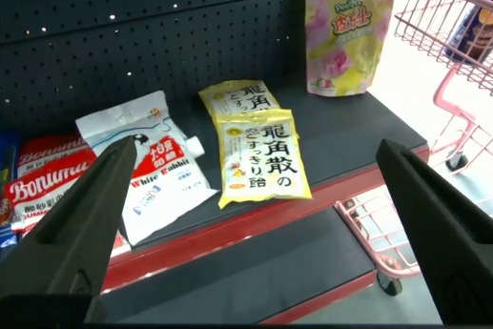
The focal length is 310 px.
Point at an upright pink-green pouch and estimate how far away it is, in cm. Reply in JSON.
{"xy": [344, 38], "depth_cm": 56.0}
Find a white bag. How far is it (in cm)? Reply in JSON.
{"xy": [150, 167], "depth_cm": 44.7}
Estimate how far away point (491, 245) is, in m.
0.08
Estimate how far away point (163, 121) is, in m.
0.49
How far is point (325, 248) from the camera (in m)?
0.82
